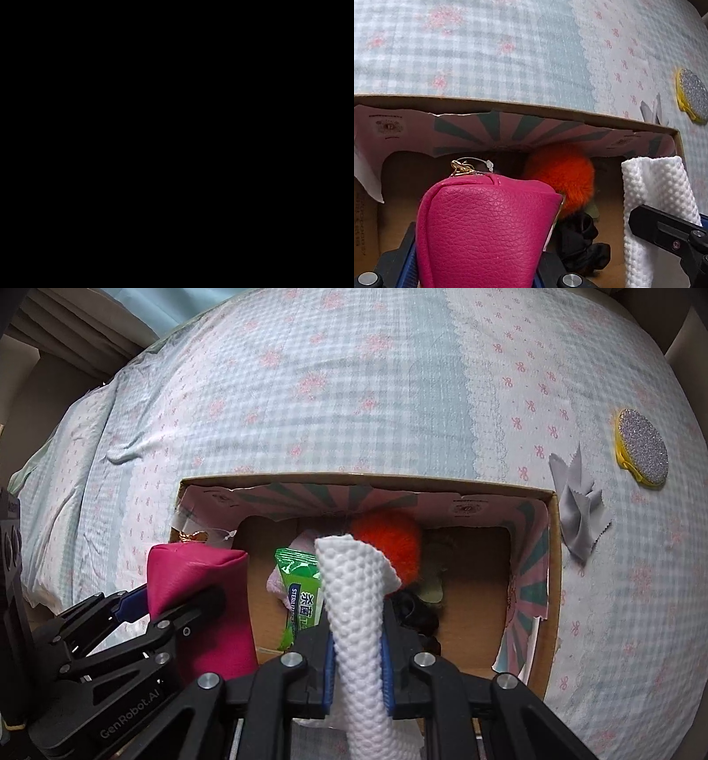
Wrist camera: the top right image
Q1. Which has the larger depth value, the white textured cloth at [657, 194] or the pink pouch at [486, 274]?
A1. white textured cloth

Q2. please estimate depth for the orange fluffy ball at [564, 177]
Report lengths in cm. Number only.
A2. 23.5

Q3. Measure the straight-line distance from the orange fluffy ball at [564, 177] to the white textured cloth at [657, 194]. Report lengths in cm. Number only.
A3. 10.3

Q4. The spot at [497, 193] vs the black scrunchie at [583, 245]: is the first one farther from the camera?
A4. nope

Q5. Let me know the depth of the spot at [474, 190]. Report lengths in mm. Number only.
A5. 92

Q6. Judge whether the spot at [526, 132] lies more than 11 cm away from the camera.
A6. yep

